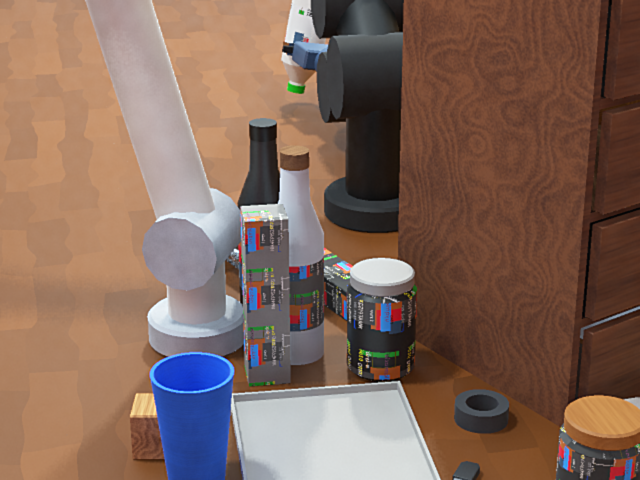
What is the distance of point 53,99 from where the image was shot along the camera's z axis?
2288mm

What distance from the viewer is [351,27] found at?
1728 millimetres

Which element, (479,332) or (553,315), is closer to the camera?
(553,315)

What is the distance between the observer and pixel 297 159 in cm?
133.9

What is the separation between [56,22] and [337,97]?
4.102ft

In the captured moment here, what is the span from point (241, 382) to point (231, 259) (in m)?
0.259

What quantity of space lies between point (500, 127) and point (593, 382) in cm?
26.0

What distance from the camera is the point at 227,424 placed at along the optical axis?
1183mm

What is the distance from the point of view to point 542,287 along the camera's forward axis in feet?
4.174

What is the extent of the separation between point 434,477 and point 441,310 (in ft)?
0.828

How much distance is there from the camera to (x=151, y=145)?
1.356m

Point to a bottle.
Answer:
(303, 258)

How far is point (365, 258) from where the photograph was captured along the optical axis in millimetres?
1670

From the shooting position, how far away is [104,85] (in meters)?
2.364

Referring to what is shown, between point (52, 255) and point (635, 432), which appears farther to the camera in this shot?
point (52, 255)

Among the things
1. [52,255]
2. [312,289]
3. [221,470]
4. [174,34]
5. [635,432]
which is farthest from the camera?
[174,34]

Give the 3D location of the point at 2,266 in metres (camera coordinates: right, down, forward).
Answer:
(-0.394, 0.033, 1.649)

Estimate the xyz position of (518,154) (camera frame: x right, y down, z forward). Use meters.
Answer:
(0.188, -0.081, 1.257)
